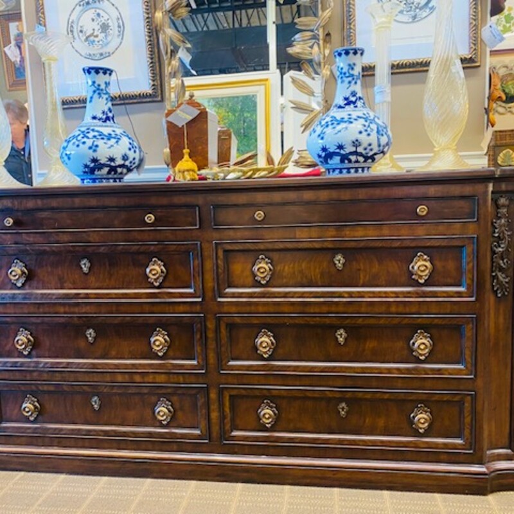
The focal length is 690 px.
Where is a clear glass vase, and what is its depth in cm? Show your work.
Location: (53, 106)
Edges: (45, 31), (58, 184)
Span in the image = sqrt((58 - 45)^2 + (184 - 31)^2) = 154 px
Physical span ≈ 50.9 cm
Depth = focal length * physical span / span in the image = 690 * 50.9 / 154 = 228.1 cm
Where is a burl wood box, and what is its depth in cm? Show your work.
Location: (194, 137)
Edges: (189, 99), (200, 169)
Span in the image = sqrt((200 - 189)^2 + (169 - 99)^2) = 71 px
Physical span ≈ 23.3 cm
Depth = focal length * physical span / span in the image = 690 * 23.3 / 71 = 226.4 cm
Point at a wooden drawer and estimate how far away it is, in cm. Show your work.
Location: (347, 212)
Edges: (212, 216), (476, 208)
Span in the image = sqrt((476 - 212)^2 + (216 - 208)^2) = 264 px
Physical span ≈ 74.8 cm
Depth = focal length * physical span / span in the image = 690 * 74.8 / 264 = 195.5 cm
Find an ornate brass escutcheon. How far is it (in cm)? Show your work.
Location: (421, 268)
Edges: (420, 283), (421, 252)
Span in the image = sqrt((421 - 420)^2 + (283 - 252)^2) = 31 px
Physical span ≈ 8.9 cm
Depth = focal length * physical span / span in the image = 690 * 8.9 / 31 = 198.1 cm
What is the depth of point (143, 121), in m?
2.46
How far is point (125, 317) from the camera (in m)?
2.08
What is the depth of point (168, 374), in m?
2.08
